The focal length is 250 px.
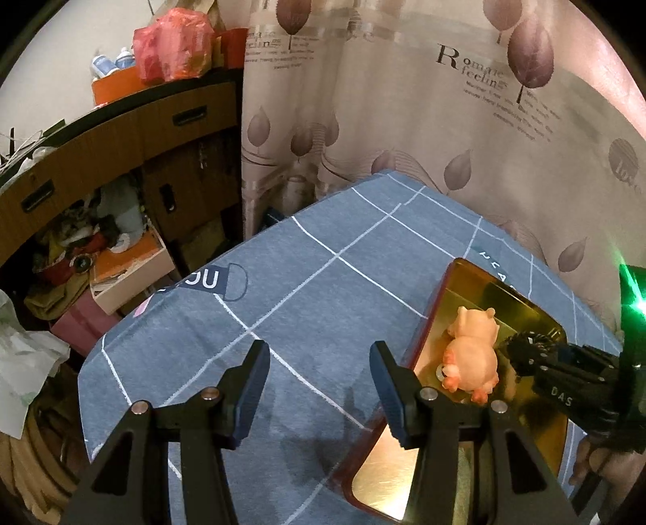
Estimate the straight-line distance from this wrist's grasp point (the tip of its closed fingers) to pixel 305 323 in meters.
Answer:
0.083

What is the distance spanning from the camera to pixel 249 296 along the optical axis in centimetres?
22.0

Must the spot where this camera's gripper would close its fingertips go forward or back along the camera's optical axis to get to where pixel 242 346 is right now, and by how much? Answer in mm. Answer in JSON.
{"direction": "forward", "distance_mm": 59}

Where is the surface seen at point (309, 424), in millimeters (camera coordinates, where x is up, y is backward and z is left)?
(-104, -155, 6)

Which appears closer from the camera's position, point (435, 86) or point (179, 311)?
point (179, 311)

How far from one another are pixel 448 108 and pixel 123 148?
2.131 feet

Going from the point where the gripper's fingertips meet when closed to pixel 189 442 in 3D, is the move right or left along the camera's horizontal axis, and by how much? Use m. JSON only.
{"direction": "left", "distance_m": 0.036}

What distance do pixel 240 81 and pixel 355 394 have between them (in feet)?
2.373

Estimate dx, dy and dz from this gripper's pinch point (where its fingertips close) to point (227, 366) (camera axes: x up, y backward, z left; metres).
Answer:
(-0.033, -0.046, 0.071)

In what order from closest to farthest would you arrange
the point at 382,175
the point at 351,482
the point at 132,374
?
1. the point at 351,482
2. the point at 132,374
3. the point at 382,175

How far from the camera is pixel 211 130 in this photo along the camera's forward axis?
1.724 feet

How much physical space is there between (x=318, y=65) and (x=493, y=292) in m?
0.533

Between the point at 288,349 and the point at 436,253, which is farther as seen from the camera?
the point at 436,253

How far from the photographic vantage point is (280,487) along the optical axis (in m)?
0.120

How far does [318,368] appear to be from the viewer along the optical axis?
18.6cm

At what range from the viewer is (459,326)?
186 millimetres

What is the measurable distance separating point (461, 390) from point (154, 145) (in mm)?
696

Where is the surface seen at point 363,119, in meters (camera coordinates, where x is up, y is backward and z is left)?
(0.303, -0.397, -0.084)

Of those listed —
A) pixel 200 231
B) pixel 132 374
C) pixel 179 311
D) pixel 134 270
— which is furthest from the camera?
pixel 200 231

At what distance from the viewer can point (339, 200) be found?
327 mm

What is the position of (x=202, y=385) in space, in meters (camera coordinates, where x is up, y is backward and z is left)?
(-0.081, -0.163, 0.089)

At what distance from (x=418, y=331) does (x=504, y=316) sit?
4.55 inches

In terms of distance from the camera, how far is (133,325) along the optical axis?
177mm

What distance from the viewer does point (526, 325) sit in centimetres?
20.6

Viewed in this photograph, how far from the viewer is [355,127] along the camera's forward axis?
0.412 metres

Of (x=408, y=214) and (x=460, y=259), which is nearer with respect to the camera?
(x=460, y=259)

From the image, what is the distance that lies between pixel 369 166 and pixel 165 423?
21.20 inches
